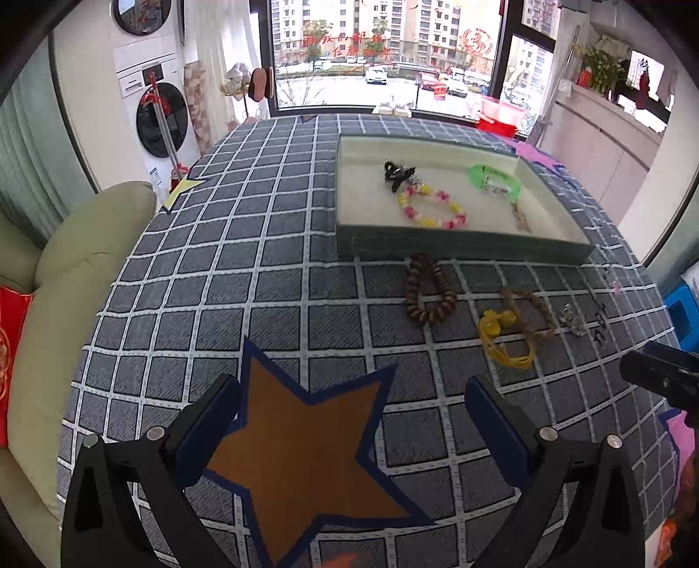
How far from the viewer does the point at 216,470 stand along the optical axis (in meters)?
0.124

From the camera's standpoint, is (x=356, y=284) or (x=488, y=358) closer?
(x=488, y=358)

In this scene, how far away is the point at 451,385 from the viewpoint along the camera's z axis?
161mm

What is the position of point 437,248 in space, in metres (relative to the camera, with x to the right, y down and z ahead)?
(0.072, -0.042, 0.216)

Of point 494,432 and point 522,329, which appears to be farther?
point 522,329

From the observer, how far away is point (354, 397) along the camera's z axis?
157 millimetres

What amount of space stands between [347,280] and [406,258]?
56mm

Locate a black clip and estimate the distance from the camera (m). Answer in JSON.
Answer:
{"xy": [395, 173], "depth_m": 0.275}

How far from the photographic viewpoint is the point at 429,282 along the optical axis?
0.210m

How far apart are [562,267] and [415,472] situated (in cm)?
25.7

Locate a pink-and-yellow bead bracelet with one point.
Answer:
[432,207]

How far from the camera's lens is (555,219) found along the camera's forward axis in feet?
0.898

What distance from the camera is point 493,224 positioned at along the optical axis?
0.257m

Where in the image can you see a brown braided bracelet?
(530, 313)

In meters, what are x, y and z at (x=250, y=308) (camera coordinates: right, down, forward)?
(-0.076, 0.007, 0.191)

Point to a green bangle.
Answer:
(496,180)

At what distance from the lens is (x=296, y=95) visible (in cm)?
161.0

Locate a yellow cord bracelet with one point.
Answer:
(502, 338)

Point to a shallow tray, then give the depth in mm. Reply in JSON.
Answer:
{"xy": [462, 247], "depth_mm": 214}

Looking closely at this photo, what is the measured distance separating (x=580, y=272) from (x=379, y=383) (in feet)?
0.877

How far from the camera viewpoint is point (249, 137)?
0.405 metres

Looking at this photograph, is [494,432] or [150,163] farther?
[150,163]
